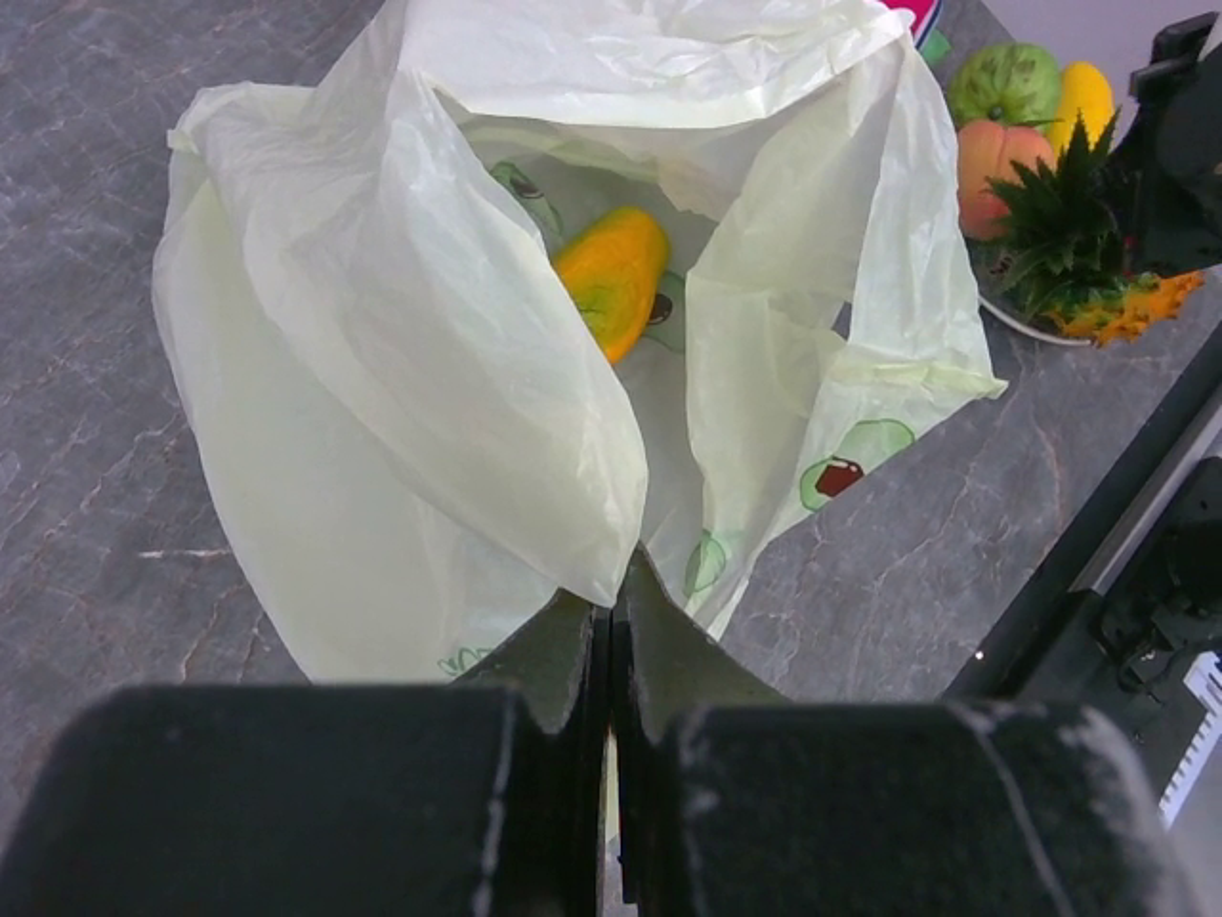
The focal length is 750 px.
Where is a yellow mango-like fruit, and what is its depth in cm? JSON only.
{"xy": [613, 266], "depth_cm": 37.0}
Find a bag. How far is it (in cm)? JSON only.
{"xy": [430, 457], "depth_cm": 13.0}
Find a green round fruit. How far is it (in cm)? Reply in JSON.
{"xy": [1007, 85], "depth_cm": 49.0}
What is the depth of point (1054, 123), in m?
0.508
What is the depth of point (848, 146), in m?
0.205
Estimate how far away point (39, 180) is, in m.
0.365
